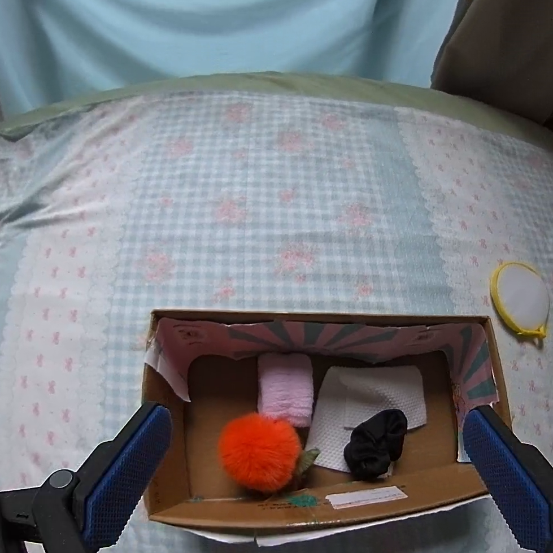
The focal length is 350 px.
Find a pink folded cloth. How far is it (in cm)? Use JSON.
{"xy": [286, 390], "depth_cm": 31.8}
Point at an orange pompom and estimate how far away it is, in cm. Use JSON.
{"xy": [260, 452], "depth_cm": 27.3}
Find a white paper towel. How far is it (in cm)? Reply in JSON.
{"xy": [370, 408], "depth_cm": 36.1}
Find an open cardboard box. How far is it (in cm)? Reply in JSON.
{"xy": [438, 484], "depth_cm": 28.2}
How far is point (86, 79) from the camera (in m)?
0.650
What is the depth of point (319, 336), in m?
0.326
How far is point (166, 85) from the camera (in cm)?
52.9
